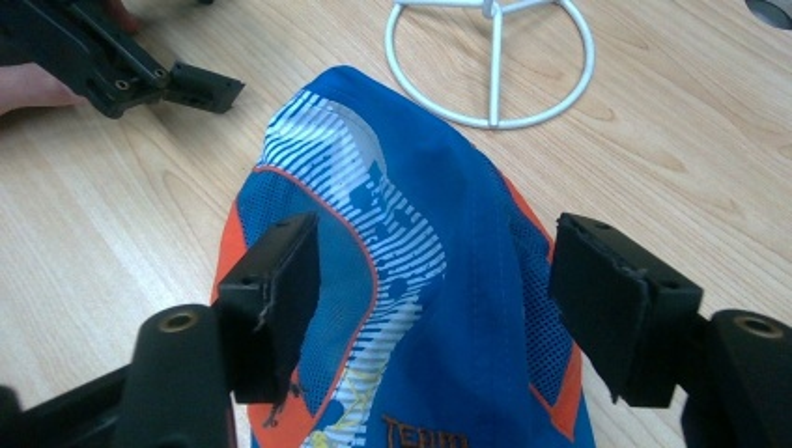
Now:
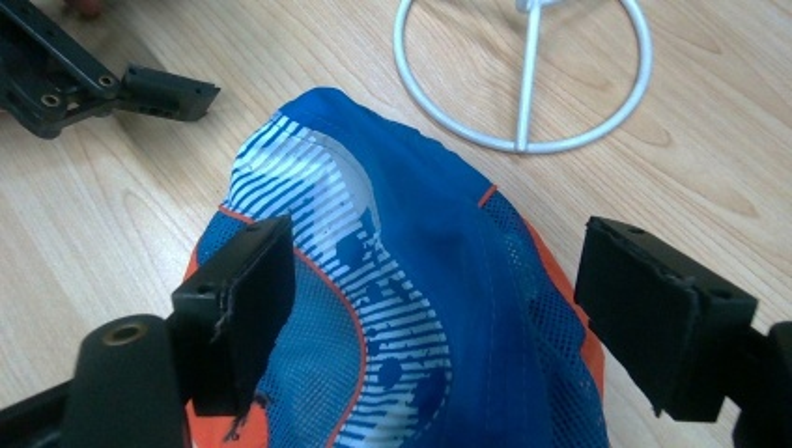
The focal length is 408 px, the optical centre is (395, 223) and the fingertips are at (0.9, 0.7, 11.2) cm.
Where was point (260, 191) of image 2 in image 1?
[289, 150]
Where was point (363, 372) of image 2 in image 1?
[375, 292]
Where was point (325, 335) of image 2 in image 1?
[342, 267]
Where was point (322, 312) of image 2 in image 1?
[338, 248]
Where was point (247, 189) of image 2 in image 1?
[278, 149]
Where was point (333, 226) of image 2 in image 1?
[347, 179]
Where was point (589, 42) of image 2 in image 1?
[543, 43]
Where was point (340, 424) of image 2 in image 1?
[356, 333]
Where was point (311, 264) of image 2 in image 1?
[330, 209]
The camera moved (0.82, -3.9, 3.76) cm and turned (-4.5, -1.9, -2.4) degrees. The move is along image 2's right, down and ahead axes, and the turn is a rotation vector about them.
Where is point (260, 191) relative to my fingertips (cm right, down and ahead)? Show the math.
In image 1: (289, 150)
Lens distortion: small
With the camera's turn undone = (289, 150) rotated by (4.5, 1.9, 2.4) degrees = (305, 113)
Shift in y = 113 − 191 = -78 px
Pixels from centre = 113 − 223 = -110 px
Depth = (focal length × move down − pixels from centre × move ahead) ÷ shift = (408 × (-3.9) − (-110) × 3.76) ÷ (-78) = (-1591.2 − (-413.6)) ÷ (-78) = -1177.6 ÷ (-78) = 15.1 cm
Right of the camera = (x − centre x) × depth ÷ focal length = (260 − 395) × 15.1 ÷ 408 = -5.0 cm
Down from the camera = (y − centre y) × depth ÷ focal length = (191 − 223) × 15.1 ÷ 408 = -1.2 cm
From the fingertips = (right, down, depth) − fingertips = (-5.0, -1.2, 15.1) − (0.9, 0.7, 11.2) = (-5.9, -1.9, 3.9) cm
Would the fingertips close on that exact spot? no
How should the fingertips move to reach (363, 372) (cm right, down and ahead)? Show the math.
In image 1: (375, 292)
Lens distortion: small
With the camera's turn undone = (375, 292) rotated by (4.5, 1.9, 2.4) degrees = (387, 259)
Shift in y = 259 − 372 = -113 px
Pixels from centre = 259 − 223 = 36 px
Depth = (focal length × move down − pixels from centre × move ahead) ÷ shift = (408 × (-3.9) − 36 × 3.76) ÷ (-113) = (-1591.2 − 135.36) ÷ (-113) = -1726.56 ÷ (-113) = 15.3 cm
Right of the camera = (x − centre x) × depth ÷ focal length = (363 − 395) × 15.3 ÷ 408 = -1.2 cm
Down from the camera = (y − centre y) × depth ÷ focal length = (372 − 223) × 15.3 ÷ 408 = 5.6 cm
From the fingertips = (right, down, depth) − fingertips = (-1.2, 5.6, 15.3) − (0.9, 0.7, 11.2) = (-2.1, 4.9, 4.1) cm
Would the fingertips close on that exact spot? no
